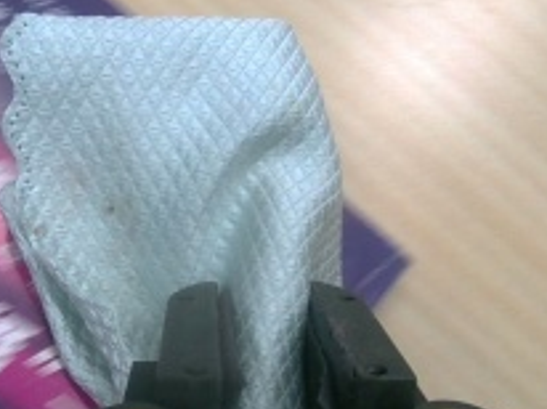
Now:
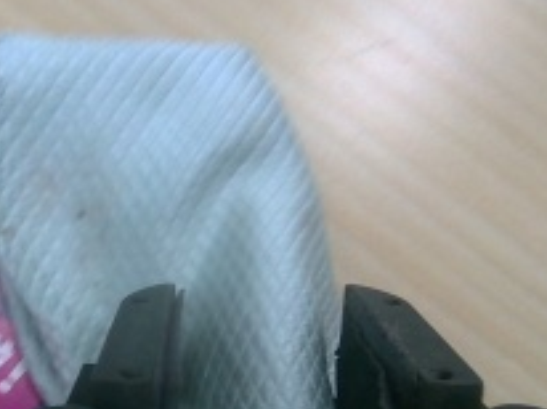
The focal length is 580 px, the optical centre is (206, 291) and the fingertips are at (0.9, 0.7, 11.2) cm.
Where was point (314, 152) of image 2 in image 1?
[394, 94]
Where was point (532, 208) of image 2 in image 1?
out of view
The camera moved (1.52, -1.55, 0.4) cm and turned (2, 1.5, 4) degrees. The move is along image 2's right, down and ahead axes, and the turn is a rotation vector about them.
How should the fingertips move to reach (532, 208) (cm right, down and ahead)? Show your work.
Same point in image 1: out of view, so can't triangulate
Depth by eye ≈ 17.1 cm
Right of the camera = (x - centre x) · depth / focal length = (532 - 206) · 17.1 / 580 = 9.6 cm
Down from the camera = (y - centre y) · depth / focal length = (208 - 291) · 17.1 / 580 = -2.4 cm
From the fingertips = (right, down, depth) - fingertips = (9.6, -2.4, 17.1) - (0.9, 0.7, 11.2) = (8.7, -3.1, 5.9) cm
Between the fingers? no
